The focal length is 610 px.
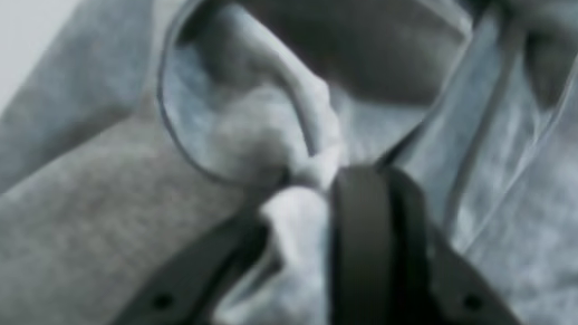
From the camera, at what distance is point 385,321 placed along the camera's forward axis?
9.4 centimetres

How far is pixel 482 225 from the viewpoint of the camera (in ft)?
0.674

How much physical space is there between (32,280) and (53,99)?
6.3 centimetres

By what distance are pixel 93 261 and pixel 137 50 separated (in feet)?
0.244

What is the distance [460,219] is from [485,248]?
1.7 cm

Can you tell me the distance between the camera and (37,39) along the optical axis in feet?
0.673

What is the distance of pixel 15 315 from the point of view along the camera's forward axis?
16.3 cm

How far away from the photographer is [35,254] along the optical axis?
6.52 inches

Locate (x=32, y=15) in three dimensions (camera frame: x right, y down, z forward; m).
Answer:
(-0.081, -0.046, 0.207)

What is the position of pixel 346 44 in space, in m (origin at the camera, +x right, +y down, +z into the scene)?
(0.017, -0.033, 0.176)

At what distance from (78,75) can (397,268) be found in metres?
0.143

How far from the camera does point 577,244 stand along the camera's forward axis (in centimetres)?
21.0

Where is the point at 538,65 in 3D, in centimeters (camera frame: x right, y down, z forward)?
(8.8, -3.4, 21.4)

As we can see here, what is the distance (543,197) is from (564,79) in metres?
0.041

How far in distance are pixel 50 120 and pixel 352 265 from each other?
0.138m

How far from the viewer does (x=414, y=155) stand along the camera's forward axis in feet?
0.675

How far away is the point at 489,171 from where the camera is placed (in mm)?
208

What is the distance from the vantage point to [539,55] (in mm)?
214
